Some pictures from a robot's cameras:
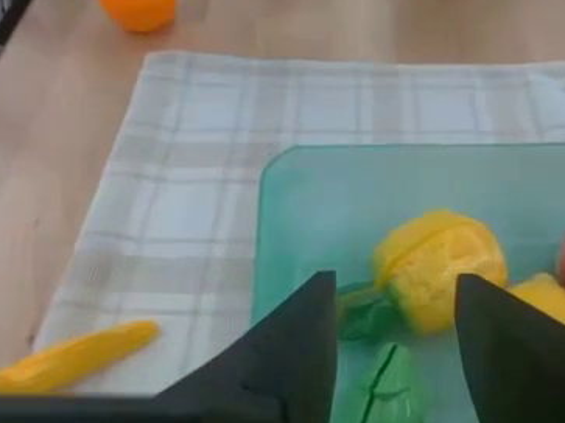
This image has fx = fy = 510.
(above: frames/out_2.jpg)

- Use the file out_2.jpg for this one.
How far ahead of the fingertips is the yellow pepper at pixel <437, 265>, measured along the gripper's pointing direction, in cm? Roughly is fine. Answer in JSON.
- {"answer_cm": 9}
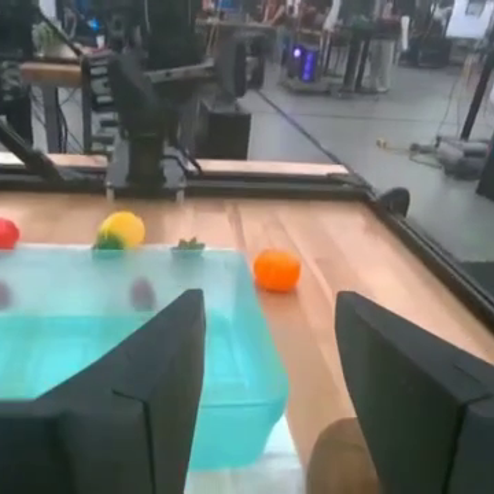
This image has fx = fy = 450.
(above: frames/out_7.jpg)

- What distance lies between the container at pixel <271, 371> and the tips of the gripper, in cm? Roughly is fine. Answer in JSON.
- {"answer_cm": 20}
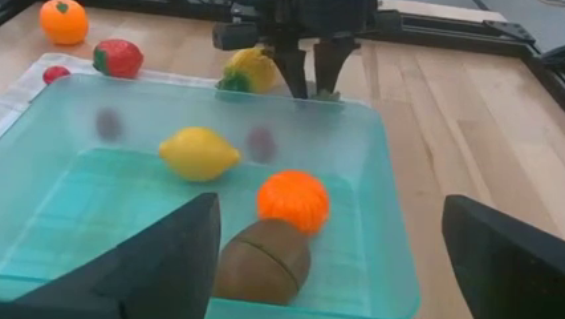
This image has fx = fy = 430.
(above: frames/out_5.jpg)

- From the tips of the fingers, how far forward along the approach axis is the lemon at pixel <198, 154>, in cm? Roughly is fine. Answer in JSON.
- {"answer_cm": 21}
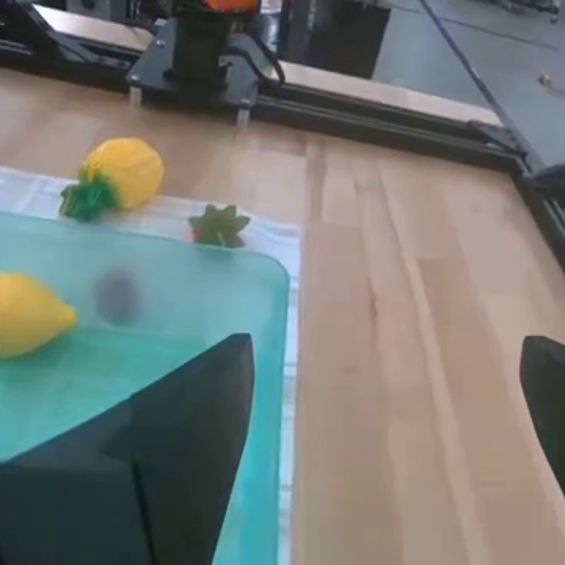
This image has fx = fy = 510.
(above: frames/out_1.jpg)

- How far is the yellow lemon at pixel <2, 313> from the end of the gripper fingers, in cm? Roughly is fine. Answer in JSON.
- {"answer_cm": 22}
